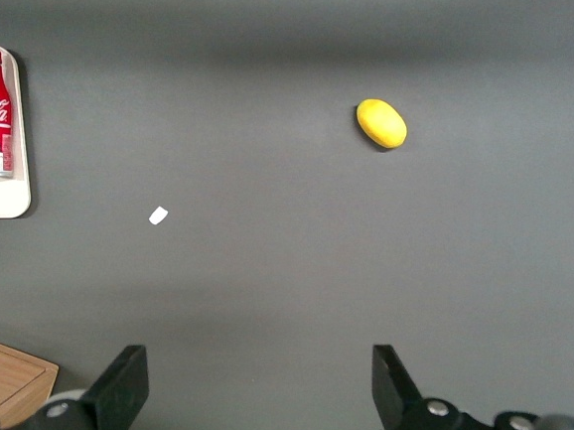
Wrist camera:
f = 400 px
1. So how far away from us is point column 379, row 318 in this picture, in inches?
about 24.4 inches
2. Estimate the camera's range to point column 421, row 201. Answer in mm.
about 591 millimeters
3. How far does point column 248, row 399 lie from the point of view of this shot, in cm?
about 62.9 centimeters
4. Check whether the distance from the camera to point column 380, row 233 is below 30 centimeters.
no
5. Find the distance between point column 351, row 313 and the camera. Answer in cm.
about 61.5 centimeters
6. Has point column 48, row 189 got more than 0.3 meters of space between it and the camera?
yes
